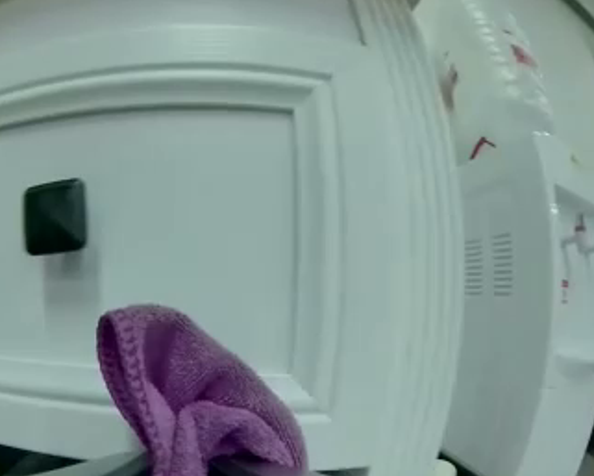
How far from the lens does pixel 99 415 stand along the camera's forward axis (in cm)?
8.7

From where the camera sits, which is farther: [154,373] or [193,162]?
[193,162]

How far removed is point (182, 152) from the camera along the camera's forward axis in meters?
0.12

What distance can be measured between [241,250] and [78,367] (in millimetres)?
94

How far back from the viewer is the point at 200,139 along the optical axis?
0.409 ft

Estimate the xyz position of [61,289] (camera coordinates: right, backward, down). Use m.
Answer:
(-0.103, -0.094, 0.018)

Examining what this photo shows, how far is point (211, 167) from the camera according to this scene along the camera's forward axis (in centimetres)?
12.4

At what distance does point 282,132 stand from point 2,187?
5.54 inches

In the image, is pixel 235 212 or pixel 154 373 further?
pixel 235 212

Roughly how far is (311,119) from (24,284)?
6.23 inches

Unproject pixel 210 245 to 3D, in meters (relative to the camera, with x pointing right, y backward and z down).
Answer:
(-0.037, -0.119, 0.002)

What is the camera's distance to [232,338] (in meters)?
0.12

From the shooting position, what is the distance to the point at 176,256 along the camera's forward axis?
0.11m

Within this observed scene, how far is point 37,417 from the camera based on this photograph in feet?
0.24

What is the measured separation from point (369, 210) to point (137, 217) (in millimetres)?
107

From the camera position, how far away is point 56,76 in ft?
0.34

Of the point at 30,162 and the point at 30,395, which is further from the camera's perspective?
the point at 30,162

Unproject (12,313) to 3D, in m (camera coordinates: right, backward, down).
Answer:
(-0.132, -0.084, 0.028)

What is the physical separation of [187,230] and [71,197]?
0.05 metres

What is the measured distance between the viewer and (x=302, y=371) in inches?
4.81

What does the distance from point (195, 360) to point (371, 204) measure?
0.352ft
